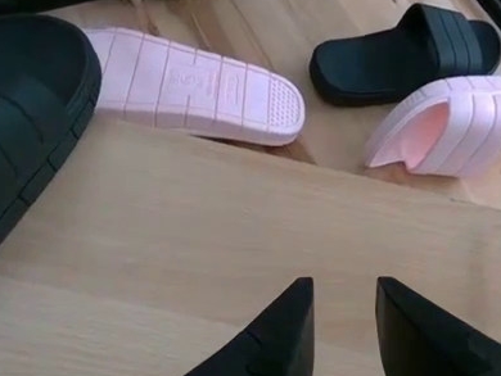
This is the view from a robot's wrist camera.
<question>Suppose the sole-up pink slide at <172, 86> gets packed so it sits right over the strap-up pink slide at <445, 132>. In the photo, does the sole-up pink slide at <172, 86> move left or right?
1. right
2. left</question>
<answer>1.</answer>
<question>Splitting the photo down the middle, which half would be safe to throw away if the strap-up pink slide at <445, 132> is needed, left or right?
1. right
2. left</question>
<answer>2.</answer>
